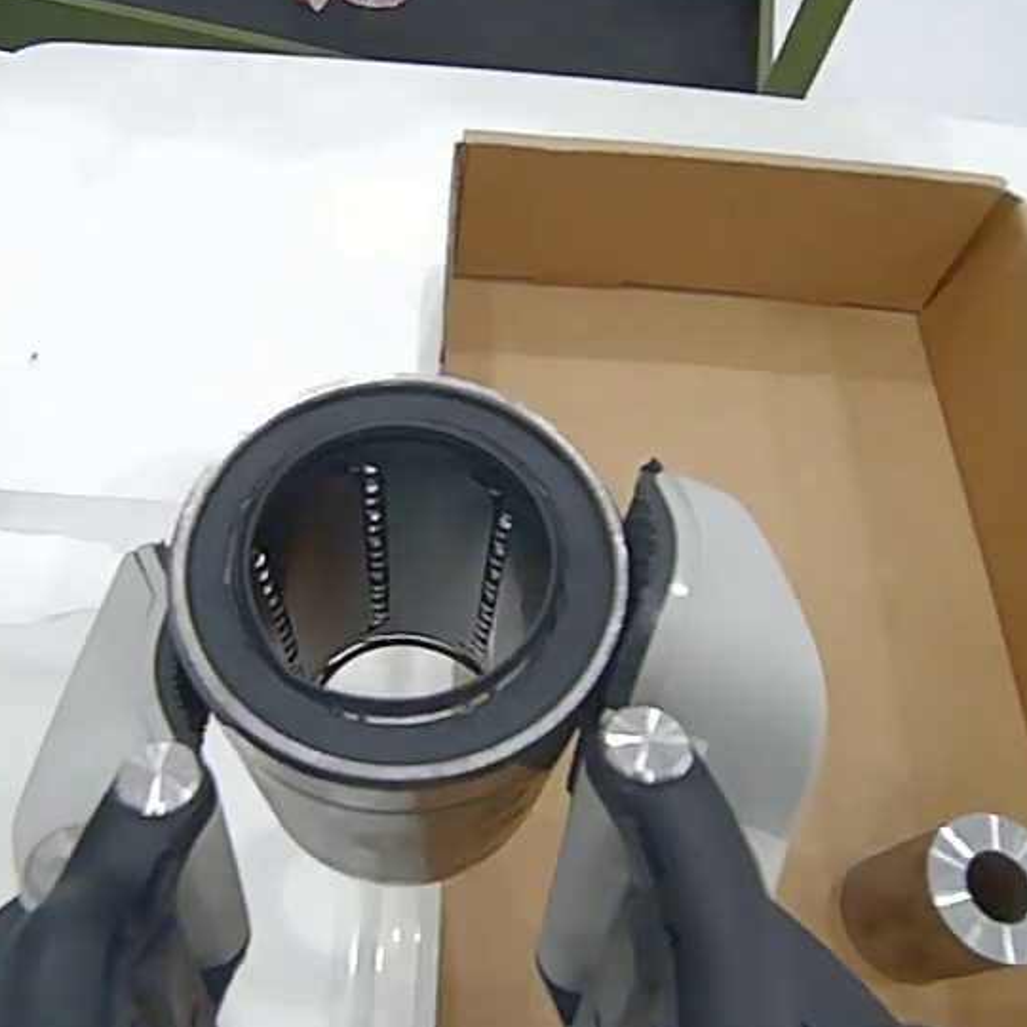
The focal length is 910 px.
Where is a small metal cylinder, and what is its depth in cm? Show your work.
Position in the image: (976, 894)
Edges: (942, 825), (968, 973)
Size in pixels = √((968 − 942)² + (973 − 825)²) = 150 px
Actual size ≈ 3.7 cm
Depth = focal length × actual size ÷ size in pixels = 910 × 3.7 ÷ 150 = 22.4 cm
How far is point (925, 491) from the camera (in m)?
0.341
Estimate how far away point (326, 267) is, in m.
0.385
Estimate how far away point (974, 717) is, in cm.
29.9
